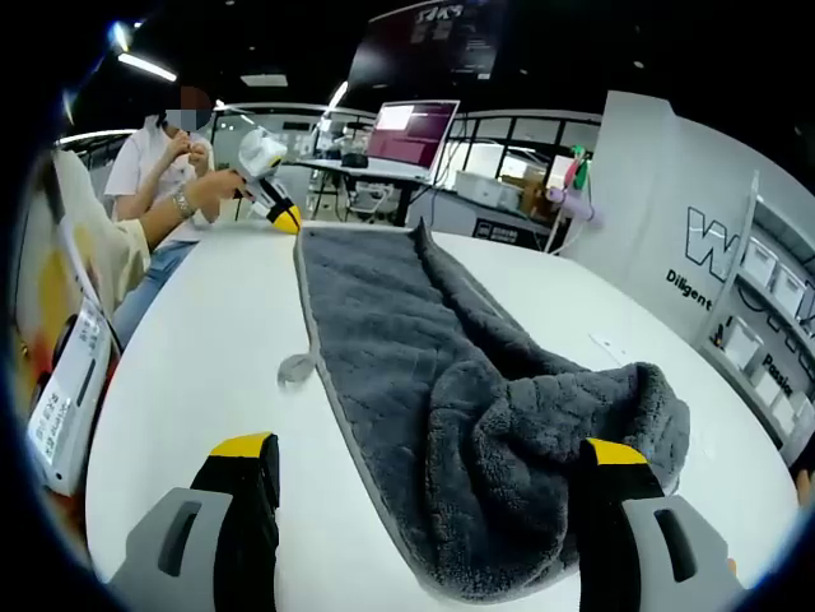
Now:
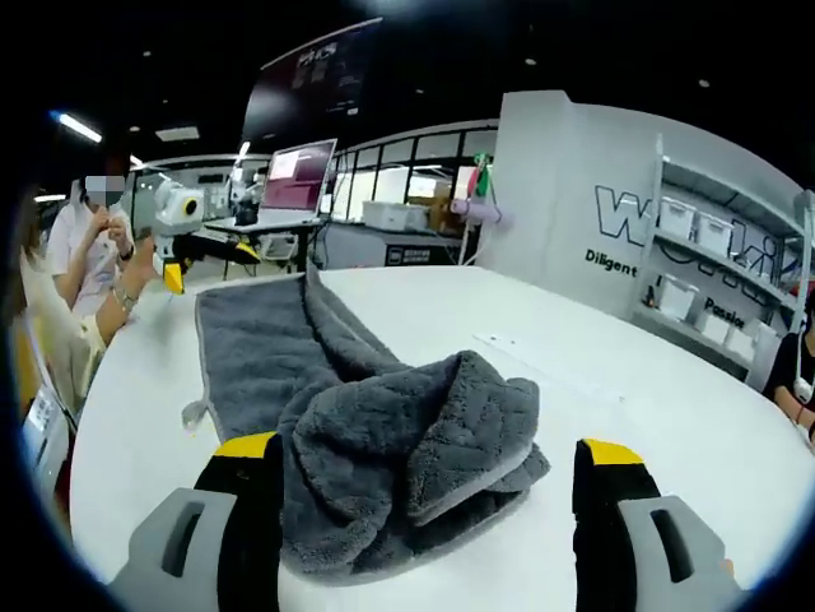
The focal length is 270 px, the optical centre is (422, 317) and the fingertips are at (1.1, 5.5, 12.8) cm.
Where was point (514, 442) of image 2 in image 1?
[680, 463]
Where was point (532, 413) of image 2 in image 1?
[687, 436]
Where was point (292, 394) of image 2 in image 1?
[436, 370]
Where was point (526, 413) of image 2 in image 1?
[685, 436]
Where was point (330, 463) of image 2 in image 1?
[515, 470]
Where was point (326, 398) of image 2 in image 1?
[523, 391]
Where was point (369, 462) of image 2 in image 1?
[545, 469]
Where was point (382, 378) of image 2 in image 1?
[577, 376]
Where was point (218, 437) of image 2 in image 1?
[332, 410]
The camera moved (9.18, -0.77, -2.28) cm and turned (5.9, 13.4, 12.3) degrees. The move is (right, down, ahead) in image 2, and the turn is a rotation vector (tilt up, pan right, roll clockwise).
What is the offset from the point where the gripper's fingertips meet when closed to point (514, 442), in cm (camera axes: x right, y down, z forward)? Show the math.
In image 1: (680, 463)
Lens distortion: too large to triangulate
Depth ≈ 13.4 cm
Right of the camera ≈ 5.2 cm
Down from the camera ≈ 7.0 cm
Offset = (right, down, depth) - fingertips = (5.2, 7.0, 13.4) - (1.1, 5.5, 12.8) = (4.1, 1.5, 0.6) cm
Between the fingers? maybe
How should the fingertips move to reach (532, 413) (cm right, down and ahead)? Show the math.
In image 1: (687, 436)
Lens distortion: too large to triangulate
Depth ≈ 15.0 cm
Right of the camera ≈ 6.8 cm
Down from the camera ≈ 5.9 cm
Offset = (right, down, depth) - fingertips = (6.8, 5.9, 15.0) - (1.1, 5.5, 12.8) = (5.7, 0.4, 2.2) cm
Between the fingers? no
